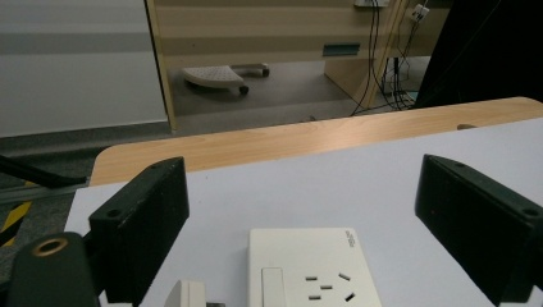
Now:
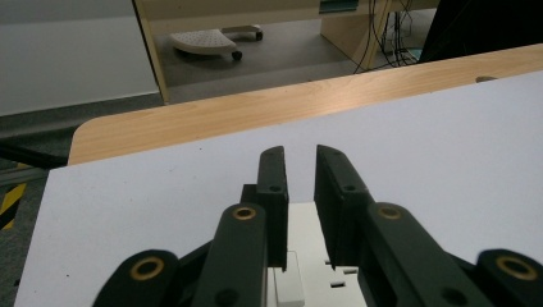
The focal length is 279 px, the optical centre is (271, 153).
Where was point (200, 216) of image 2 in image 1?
[202, 236]
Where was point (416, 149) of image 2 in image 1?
[396, 187]
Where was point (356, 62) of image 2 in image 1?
[357, 101]
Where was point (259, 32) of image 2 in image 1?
[266, 69]
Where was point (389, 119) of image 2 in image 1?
[374, 159]
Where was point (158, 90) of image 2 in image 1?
[166, 118]
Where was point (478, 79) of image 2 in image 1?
[459, 127]
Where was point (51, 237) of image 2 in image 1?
hidden
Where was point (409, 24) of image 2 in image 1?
[406, 69]
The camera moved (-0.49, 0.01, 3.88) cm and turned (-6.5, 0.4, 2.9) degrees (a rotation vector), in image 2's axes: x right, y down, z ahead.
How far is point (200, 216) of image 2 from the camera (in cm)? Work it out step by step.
In image 1: (202, 236)
Lens distortion: small
Without the rotation = (202, 236) rotated by (6.5, -0.4, -2.9) degrees = (205, 206)
Disparity in y = 206 - 216 = -10 px
Pixels from centre = 206 - 153 = 53 px
Depth = (focal length * move down - pixels from centre * move ahead) / disparity = (279 * 0.01 - 53 * 3.88) / (-10) = (2.79 - 205.64) / (-10) = -202.85 / (-10) = 20.3 cm
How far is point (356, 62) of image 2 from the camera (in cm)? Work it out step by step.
In image 1: (357, 101)
Lens distortion: small
Without the rotation = (357, 101) rotated by (6.5, -0.4, -2.9) degrees = (354, 63)
Disparity in x = 354 - 356 = -2 px, too small to triangulate
Depth: about 170.0 cm
